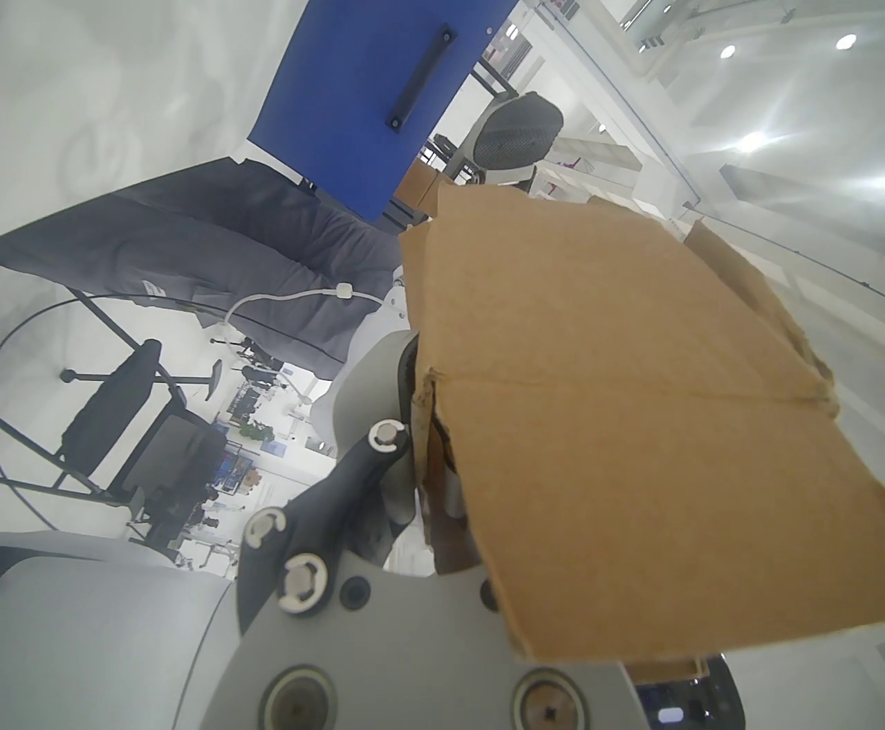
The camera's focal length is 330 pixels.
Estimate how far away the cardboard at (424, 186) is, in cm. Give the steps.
Physical size ≈ 8.3 cm
Edge pixels: (412, 208), (435, 170)
Size in the image = √((435 − 412)² + (208 − 170)²) = 44 px
Distance from the camera = focal length × physical size ÷ size in the image = 330 × 8.3 ÷ 44 = 62.3 cm
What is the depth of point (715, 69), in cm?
409.8
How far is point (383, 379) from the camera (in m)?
0.10
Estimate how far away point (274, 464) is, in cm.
509.9
